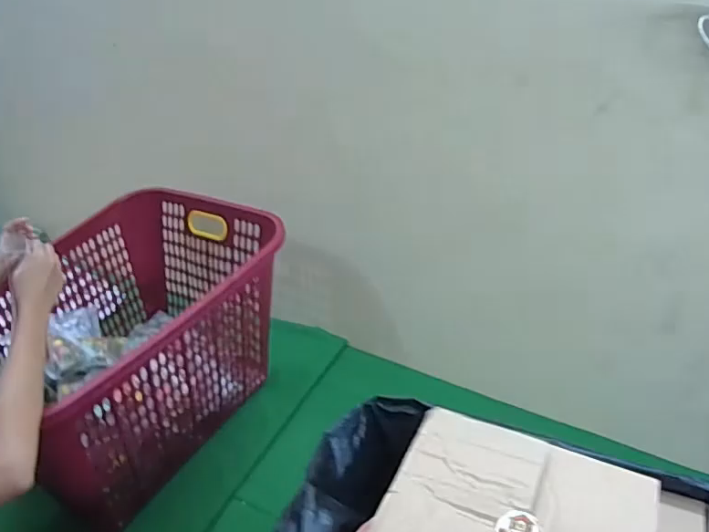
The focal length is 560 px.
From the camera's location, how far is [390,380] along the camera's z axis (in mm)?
1086

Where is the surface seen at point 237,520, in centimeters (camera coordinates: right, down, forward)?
(-19.1, 37.6, 78.0)

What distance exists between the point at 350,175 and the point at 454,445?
670 mm

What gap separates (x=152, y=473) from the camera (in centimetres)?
77.1

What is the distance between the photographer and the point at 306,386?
3.452 feet

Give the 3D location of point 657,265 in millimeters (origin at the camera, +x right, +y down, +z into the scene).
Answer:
(467, -16, 785)

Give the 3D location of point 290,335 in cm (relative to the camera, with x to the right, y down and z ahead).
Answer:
(-13.5, 14.5, 117.5)

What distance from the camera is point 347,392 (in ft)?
3.437

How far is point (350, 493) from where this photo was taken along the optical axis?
1.585 ft

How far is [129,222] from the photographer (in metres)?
1.092

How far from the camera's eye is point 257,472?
0.867 metres

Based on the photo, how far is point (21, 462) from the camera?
46.8cm

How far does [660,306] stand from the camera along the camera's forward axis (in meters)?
0.810
